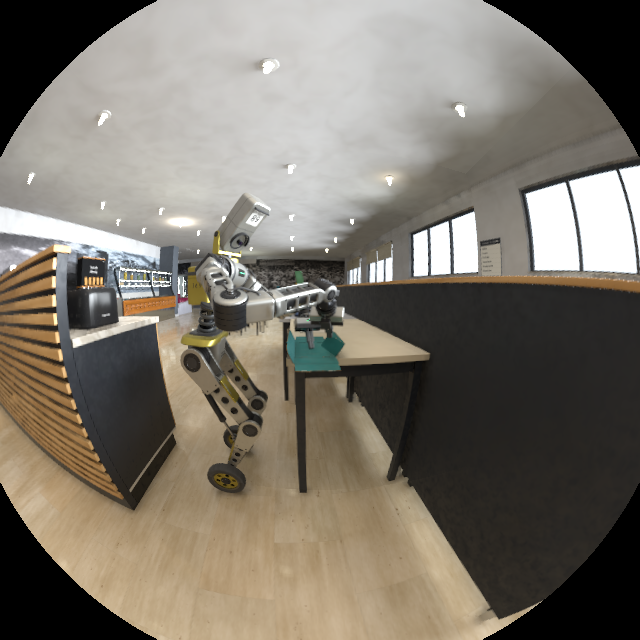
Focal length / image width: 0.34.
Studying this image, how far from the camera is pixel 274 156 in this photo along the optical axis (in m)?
2.41

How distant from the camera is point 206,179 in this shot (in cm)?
278.5

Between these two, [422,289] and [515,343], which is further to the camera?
[422,289]

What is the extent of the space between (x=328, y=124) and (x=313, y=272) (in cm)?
1031.9

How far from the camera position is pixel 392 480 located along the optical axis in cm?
96.4

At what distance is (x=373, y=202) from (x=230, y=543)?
5.19m

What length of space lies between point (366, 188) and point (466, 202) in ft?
6.10

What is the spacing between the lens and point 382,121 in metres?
1.59

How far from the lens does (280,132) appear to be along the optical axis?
73.49 inches

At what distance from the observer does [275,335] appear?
4924mm

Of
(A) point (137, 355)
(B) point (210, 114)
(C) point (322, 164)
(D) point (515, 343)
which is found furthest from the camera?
(C) point (322, 164)

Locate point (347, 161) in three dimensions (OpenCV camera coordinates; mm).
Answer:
(402, -2314, 2551)

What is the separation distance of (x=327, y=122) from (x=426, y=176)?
187.6 cm

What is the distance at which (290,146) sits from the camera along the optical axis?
218.4cm

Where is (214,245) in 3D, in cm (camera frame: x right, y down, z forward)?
(-44.7, -31.5, 80.4)

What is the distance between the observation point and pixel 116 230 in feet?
12.97

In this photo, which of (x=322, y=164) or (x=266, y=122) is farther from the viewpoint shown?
(x=322, y=164)

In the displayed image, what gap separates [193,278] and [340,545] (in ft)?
4.36

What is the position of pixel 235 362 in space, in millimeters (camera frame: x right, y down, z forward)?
(-433, 218, 1037)

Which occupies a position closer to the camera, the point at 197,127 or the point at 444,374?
the point at 444,374

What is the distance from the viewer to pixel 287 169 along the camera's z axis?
280.6 centimetres

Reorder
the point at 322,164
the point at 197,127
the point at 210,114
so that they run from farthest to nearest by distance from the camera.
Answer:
the point at 322,164 > the point at 197,127 > the point at 210,114

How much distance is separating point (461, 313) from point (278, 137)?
9.120 ft
